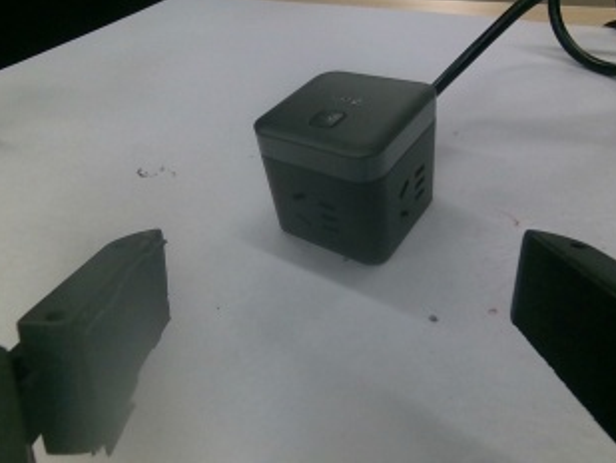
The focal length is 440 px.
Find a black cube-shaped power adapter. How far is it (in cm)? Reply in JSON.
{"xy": [345, 136], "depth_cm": 15.8}
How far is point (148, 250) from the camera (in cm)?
8.8
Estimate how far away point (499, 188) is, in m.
0.209
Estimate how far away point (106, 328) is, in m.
0.070
